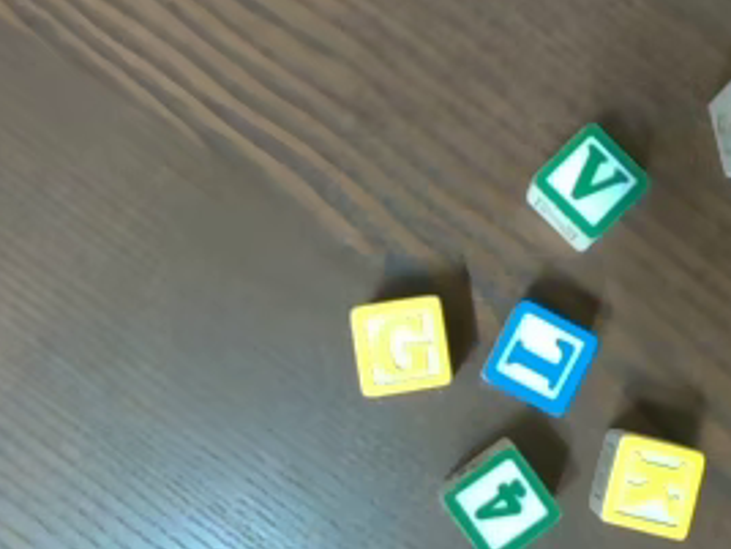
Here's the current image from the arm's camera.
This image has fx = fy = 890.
In this picture, how far from the camera is the spot at (x=75, y=334)? Use millimeters. Number only. 339
Calculate the distance from the spot at (x=462, y=337) to the spot at (x=710, y=203). Use millimeters. Number only. 106
I need to know if the spot at (x=462, y=337) is closer than 200 mm to the camera. No
What is the Euclidean distance between the spot at (x=317, y=99) and the spot at (x=17, y=162)? Use millimeters. Number only. 110
Give me the depth of the spot at (x=710, y=203). Use millimeters. Number only. 320
Judging from the image, how far is the spot at (x=181, y=293) from the spot at (x=75, y=334)? Use millimeters. Number only. 40
